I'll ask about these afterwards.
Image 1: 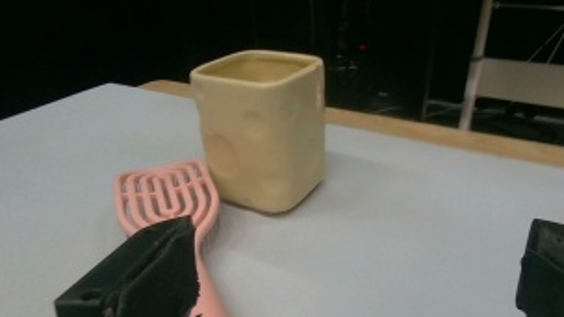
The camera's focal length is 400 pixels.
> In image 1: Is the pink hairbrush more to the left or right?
left
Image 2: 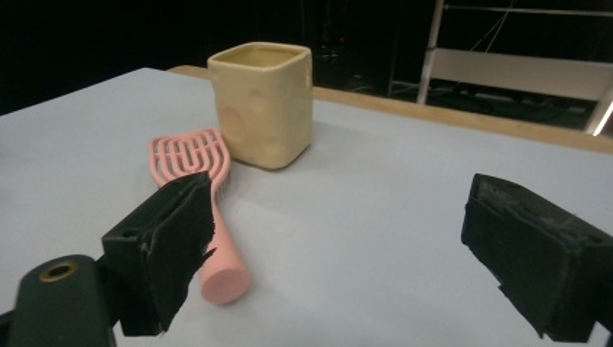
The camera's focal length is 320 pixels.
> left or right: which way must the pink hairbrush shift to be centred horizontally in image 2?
right
